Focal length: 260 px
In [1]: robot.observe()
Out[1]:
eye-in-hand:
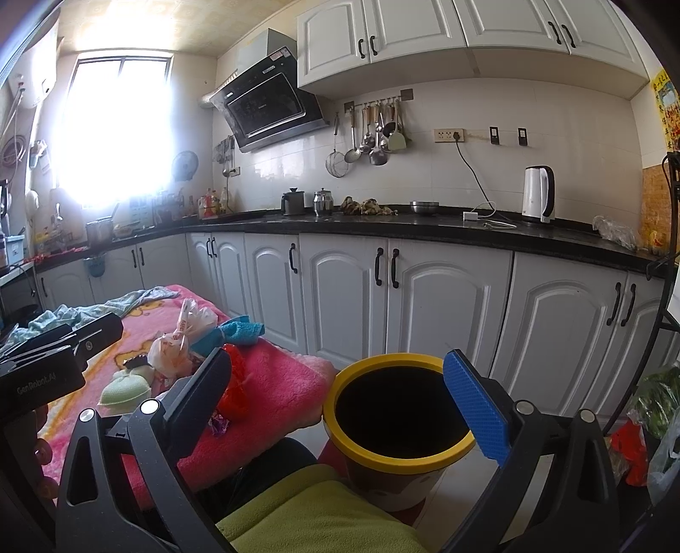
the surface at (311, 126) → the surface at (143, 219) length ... 1654 millimeters
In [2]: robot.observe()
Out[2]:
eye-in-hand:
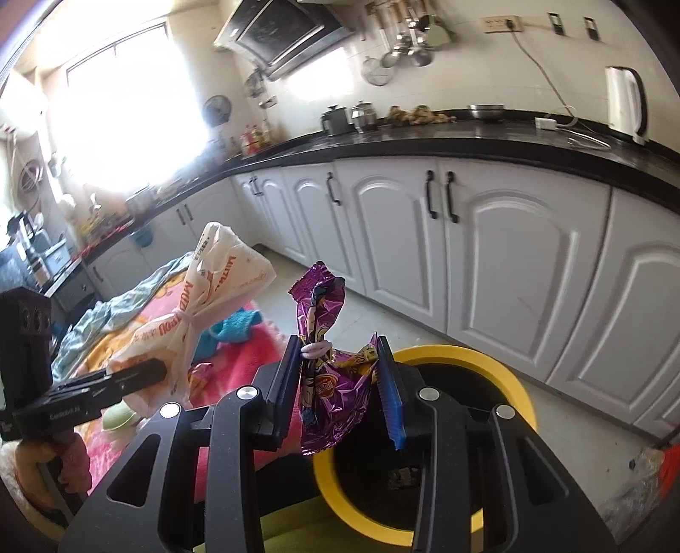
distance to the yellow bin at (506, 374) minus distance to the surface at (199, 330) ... 80 millimeters
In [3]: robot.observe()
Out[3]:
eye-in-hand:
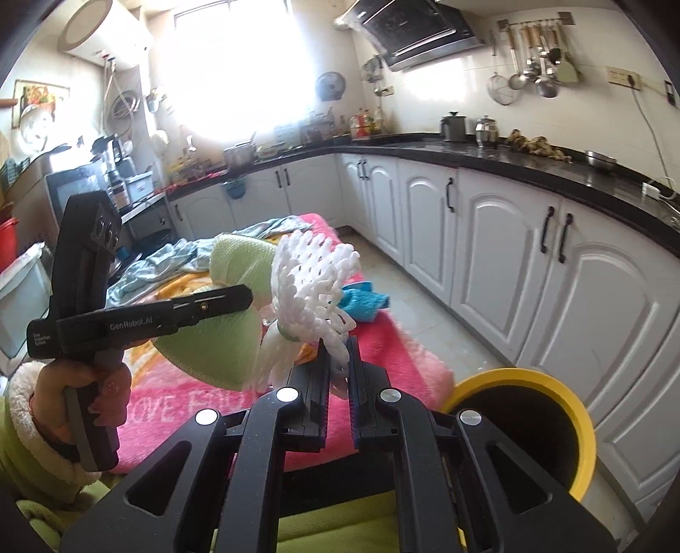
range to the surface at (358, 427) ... 70 millimeters
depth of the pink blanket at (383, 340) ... 353 millimeters
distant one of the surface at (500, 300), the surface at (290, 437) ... the surface at (500, 300)
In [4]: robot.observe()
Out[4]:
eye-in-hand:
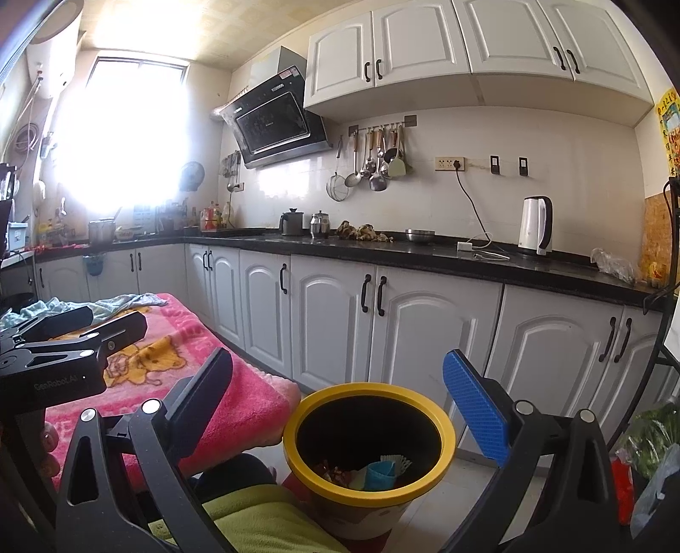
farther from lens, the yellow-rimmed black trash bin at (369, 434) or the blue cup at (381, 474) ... the yellow-rimmed black trash bin
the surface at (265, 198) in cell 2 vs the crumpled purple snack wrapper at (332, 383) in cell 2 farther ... the surface at (265, 198) in cell 2
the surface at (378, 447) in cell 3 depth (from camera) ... 67 millimeters
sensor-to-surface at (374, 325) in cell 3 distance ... 377 millimeters
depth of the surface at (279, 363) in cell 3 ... 151 millimeters
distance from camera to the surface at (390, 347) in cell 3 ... 345 millimeters
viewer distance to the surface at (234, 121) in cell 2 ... 1961 millimeters
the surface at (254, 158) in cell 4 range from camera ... 1826 millimeters
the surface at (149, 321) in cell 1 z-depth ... 553 millimeters
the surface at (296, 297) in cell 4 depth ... 1055 millimeters
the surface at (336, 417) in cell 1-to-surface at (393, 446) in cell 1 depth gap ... 127 millimeters
